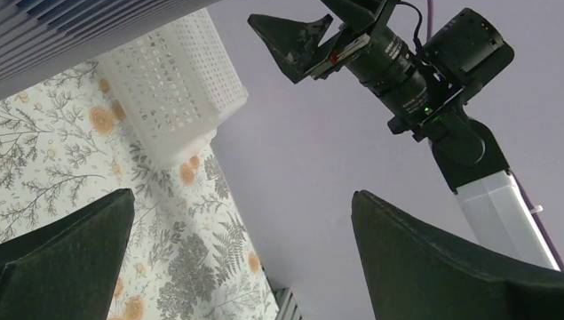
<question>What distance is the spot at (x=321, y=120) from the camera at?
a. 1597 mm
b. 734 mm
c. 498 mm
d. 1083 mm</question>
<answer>b.</answer>
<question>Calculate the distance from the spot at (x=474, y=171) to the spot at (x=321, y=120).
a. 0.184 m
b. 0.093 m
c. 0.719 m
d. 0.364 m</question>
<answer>d.</answer>
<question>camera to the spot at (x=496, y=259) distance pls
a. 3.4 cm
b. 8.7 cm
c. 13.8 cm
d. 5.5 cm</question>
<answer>b.</answer>
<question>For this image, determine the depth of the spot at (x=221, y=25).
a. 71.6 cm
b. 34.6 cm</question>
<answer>a.</answer>
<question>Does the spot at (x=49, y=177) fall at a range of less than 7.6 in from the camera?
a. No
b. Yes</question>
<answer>a.</answer>
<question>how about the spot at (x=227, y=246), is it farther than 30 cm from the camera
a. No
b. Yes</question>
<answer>b.</answer>
